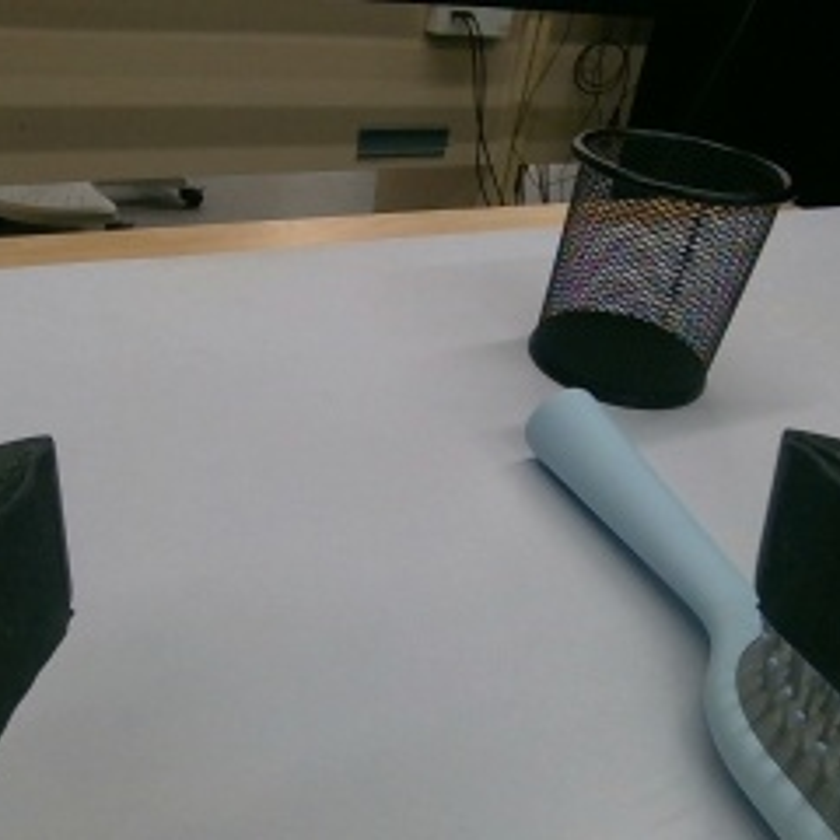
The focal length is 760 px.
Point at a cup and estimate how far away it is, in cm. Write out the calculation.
Pixel: (659, 264)
Edges: (561, 241), (739, 296)
Span in the image = sqrt((739 - 561)^2 + (296 - 241)^2) = 186 px
True span: about 7.5 cm
Distance = focal length * true span / span in the image = 760 * 7.5 / 186 = 30.6 cm
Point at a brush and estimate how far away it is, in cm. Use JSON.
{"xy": [659, 526], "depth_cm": 24.0}
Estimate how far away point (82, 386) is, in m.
0.308
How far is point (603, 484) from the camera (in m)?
0.257
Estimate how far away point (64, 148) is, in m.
1.352
